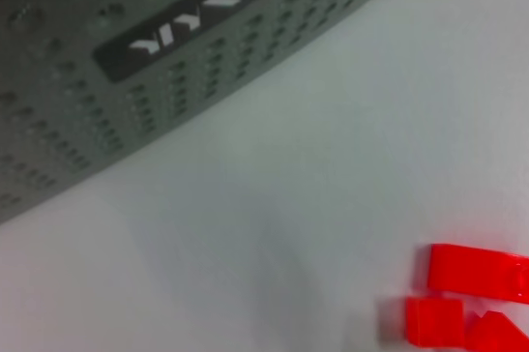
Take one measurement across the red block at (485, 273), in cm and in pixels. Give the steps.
Real size ≈ 1.5 cm
Edges: (483, 296), (489, 249)
Apparent size = √((489 − 483)² + (296 − 249)²) = 47 px
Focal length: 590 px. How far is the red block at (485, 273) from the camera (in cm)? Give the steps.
Distance from the camera = focal length × real size ÷ apparent size = 590 × 1.5 ÷ 47 = 18.8 cm
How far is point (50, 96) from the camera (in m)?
0.103
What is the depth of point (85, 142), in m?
0.143
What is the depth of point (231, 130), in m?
0.210
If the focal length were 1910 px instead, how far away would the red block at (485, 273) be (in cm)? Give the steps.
Distance from the camera = focal length × real size ÷ apparent size = 1910 × 1.5 ÷ 47 = 61.0 cm
